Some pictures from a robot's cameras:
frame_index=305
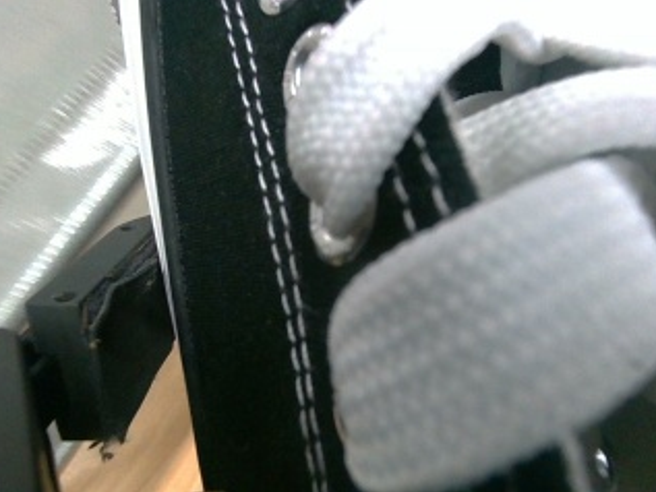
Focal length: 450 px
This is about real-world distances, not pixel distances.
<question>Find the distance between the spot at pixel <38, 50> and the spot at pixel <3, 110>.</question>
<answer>48 millimeters.</answer>
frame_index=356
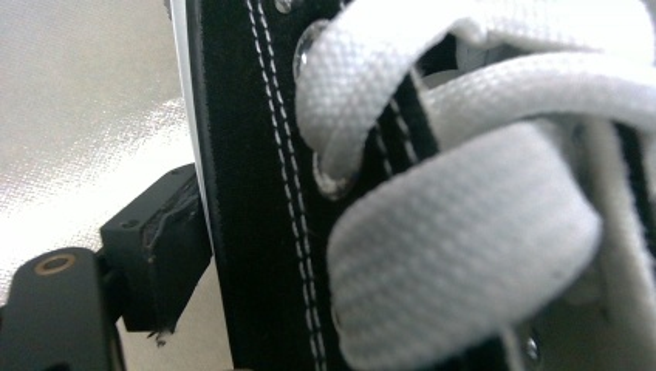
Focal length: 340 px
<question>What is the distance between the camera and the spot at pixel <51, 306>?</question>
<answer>59 millimeters.</answer>
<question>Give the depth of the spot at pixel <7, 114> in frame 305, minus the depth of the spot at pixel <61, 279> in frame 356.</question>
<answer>234 millimeters.</answer>
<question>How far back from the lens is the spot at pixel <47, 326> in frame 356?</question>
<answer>55 millimeters.</answer>
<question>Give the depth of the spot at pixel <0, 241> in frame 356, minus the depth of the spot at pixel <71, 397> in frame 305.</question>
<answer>156 millimeters.</answer>
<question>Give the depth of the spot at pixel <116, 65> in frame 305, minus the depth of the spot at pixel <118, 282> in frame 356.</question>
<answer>244 millimeters.</answer>
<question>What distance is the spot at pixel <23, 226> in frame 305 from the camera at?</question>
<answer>293 millimeters.</answer>
